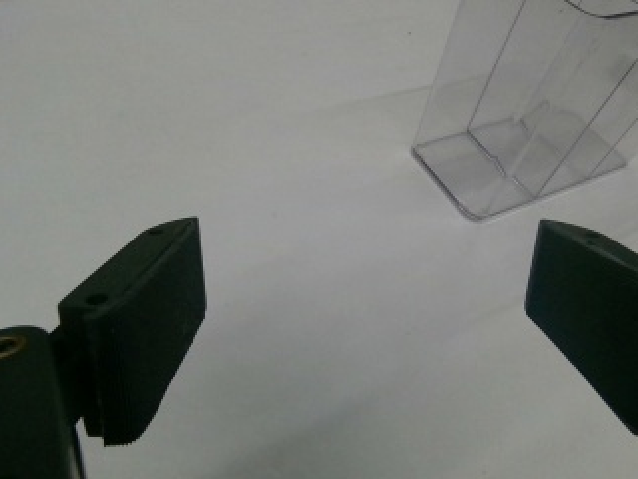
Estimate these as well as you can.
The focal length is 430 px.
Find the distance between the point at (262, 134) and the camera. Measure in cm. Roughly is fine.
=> 23 centimetres
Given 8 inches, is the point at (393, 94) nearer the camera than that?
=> no
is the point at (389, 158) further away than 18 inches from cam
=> no
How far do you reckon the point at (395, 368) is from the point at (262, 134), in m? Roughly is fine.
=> 0.14 metres
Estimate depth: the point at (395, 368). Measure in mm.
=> 159 millimetres
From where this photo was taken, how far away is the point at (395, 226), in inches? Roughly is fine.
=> 8 inches
